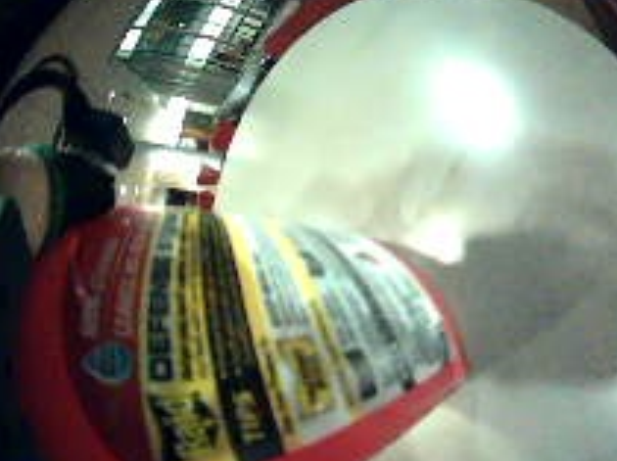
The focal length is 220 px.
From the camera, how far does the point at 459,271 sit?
82 mm

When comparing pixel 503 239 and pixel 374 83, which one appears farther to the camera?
pixel 374 83

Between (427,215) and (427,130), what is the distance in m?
0.040

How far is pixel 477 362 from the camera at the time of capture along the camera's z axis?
0.230ft

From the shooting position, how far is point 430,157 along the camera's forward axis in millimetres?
92

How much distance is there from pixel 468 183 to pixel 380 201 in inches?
1.85

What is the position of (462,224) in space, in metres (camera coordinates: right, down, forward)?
(0.064, -0.005, 0.081)

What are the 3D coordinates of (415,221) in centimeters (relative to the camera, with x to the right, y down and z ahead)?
(5.1, -0.5, 10.0)

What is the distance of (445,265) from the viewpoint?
8.8cm

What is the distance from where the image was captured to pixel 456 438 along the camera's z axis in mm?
66

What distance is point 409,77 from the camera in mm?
94

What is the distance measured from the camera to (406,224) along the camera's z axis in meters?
0.104

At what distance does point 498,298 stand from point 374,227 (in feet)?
0.234

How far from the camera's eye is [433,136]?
8.9 cm

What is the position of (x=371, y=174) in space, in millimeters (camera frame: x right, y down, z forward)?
(34, -32, 121)

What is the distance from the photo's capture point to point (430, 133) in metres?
0.091

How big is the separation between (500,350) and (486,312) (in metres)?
0.018
